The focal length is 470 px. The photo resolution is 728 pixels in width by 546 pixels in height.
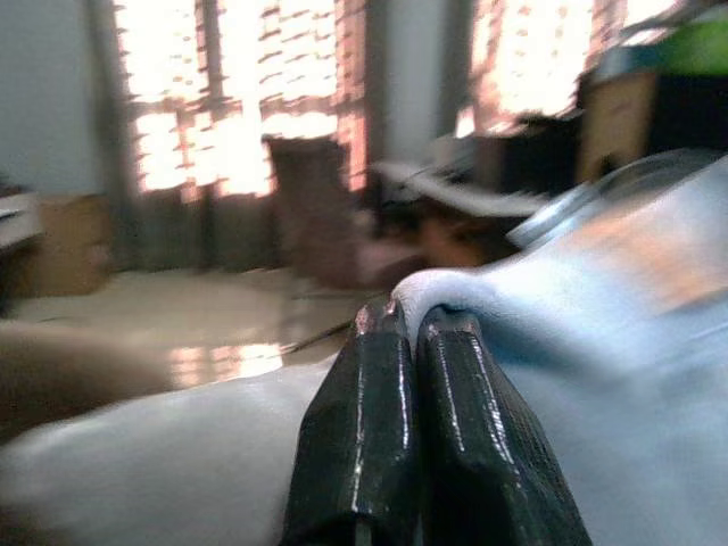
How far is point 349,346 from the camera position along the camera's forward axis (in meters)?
0.076

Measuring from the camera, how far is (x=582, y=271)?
0.394 feet

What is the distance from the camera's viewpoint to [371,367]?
0.225 feet

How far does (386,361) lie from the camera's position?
7.0 centimetres

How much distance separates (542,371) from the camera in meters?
0.098

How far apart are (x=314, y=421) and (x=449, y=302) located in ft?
0.124

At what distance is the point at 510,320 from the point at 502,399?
3.4cm

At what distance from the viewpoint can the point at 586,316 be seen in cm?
10.8

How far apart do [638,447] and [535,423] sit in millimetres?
46

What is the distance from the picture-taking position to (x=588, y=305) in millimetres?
111

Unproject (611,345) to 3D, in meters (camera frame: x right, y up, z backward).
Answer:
(0.055, -0.016, -0.105)

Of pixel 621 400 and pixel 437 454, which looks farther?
pixel 621 400

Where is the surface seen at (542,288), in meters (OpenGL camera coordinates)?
(0.041, -0.003, -0.110)

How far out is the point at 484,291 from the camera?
0.093m

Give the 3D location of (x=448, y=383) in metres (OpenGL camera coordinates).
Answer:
(0.012, -0.016, -0.067)

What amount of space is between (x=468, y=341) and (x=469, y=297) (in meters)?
0.018

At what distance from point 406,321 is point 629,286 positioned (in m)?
0.069

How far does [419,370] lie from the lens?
3.00 inches
